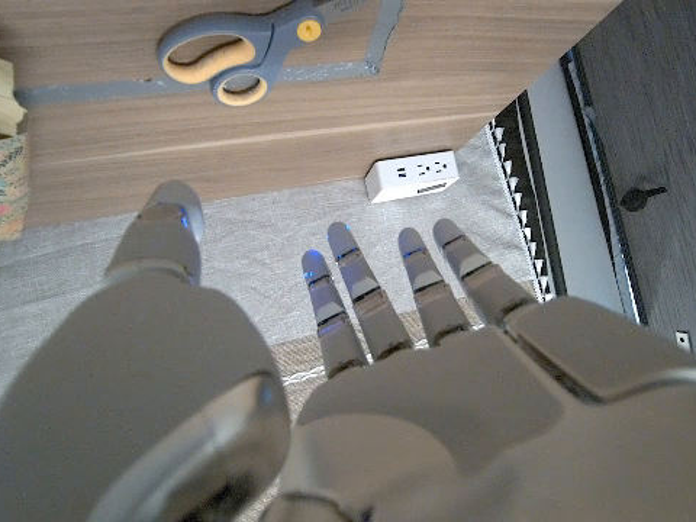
> Could you estimate how far the point at (12, 206) is from the camera? No need to be exact.
Around 28 centimetres.
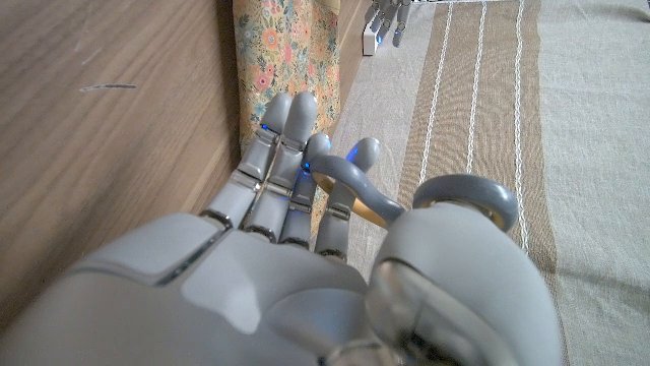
> Could you estimate how far the point at (590, 151) is from the camera? No need to be exact.
Around 54 centimetres.
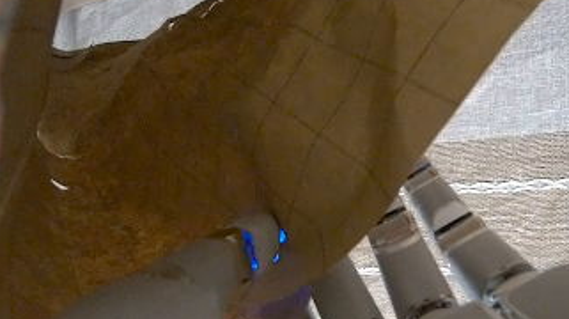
> Could you estimate how far the point at (548, 27) is from the camera? No need to be exact.
Around 39 centimetres.
